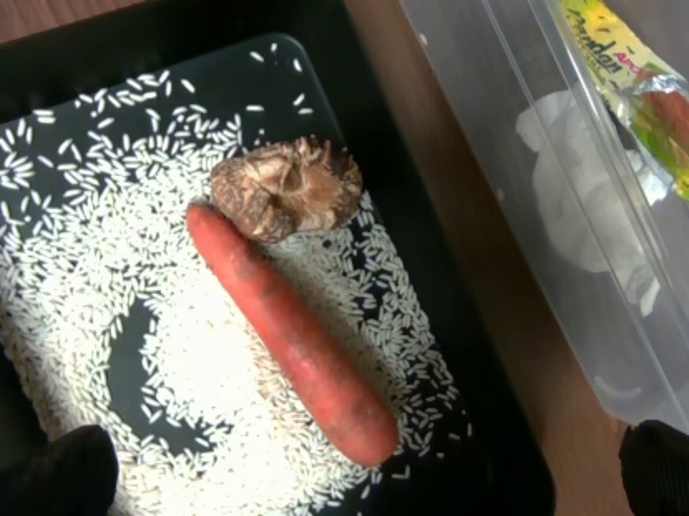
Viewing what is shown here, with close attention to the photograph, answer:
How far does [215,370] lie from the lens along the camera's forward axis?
23.8cm

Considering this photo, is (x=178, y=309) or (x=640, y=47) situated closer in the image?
(x=178, y=309)

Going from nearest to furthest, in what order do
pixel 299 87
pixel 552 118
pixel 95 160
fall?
pixel 552 118 < pixel 95 160 < pixel 299 87

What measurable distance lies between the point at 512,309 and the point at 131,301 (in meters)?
0.184

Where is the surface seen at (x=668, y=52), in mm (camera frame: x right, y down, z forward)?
(170, -108, 273)

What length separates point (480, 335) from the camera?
0.780ft

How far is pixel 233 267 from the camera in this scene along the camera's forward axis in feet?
0.729

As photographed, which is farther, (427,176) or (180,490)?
(427,176)

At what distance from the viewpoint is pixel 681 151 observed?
23.8 centimetres

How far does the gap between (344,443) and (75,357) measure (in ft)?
0.381

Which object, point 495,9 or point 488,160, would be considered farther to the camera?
point 488,160

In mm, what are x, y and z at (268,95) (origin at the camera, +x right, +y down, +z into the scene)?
(-35, -74, 249)

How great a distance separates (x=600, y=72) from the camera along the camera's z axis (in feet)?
0.895

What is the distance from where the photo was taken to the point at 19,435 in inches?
8.20

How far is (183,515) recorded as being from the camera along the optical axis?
0.763 feet

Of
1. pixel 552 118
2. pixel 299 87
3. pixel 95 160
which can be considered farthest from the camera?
pixel 299 87

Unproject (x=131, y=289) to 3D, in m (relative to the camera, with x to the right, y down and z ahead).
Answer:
(-0.089, 0.013, 0.231)

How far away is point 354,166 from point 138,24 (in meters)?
0.100

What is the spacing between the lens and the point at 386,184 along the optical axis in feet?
0.814

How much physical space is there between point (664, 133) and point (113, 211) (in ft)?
0.810

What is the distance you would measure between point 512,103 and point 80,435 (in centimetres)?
19.9

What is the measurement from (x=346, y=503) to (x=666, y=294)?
16.6cm

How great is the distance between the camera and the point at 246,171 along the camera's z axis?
0.221 m
